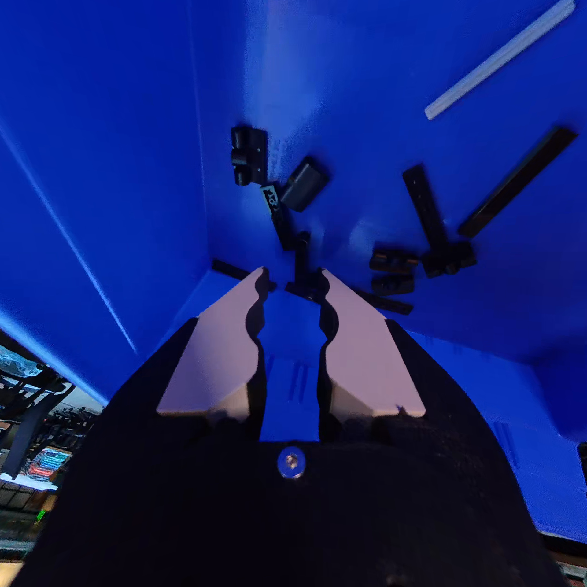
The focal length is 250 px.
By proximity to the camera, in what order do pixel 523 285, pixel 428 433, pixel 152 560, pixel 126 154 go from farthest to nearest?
pixel 523 285 → pixel 126 154 → pixel 428 433 → pixel 152 560

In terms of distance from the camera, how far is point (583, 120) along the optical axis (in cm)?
8.9

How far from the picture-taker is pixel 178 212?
12.3 cm

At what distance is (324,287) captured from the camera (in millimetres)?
120

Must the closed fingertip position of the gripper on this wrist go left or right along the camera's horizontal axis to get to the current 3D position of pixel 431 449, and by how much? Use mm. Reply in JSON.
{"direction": "right", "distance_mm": 31}

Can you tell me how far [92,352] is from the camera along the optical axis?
101 millimetres

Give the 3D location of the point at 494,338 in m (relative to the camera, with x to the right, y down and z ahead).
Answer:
(0.146, 0.032, 0.178)

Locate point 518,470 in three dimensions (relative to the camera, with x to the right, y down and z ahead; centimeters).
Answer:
(13.6, 10.7, 14.9)

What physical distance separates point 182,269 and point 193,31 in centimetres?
10.4

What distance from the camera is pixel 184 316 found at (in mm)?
161

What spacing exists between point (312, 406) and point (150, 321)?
0.338ft

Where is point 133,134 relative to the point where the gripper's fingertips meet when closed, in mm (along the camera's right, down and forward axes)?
(-55, -40, -69)

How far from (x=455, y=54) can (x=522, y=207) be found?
0.235 feet

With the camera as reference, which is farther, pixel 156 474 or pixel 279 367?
pixel 279 367

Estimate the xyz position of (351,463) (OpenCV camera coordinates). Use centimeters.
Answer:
(1.2, 3.4, 5.0)

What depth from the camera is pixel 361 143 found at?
10.8 centimetres

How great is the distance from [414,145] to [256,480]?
128 millimetres

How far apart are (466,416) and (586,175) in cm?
11.5

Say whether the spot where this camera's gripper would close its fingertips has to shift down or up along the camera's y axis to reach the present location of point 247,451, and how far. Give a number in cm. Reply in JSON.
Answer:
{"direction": "down", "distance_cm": 4.8}

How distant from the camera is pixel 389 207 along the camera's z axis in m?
0.126

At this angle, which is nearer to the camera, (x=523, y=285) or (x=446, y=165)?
(x=446, y=165)

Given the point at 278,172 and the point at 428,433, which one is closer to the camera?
the point at 428,433

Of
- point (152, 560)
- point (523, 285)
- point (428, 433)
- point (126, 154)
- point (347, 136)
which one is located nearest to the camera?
point (152, 560)

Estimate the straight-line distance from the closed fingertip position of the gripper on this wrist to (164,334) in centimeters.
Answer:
9.0

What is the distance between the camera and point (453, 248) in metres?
0.132

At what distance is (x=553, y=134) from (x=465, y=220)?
40 millimetres

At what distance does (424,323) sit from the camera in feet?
0.598
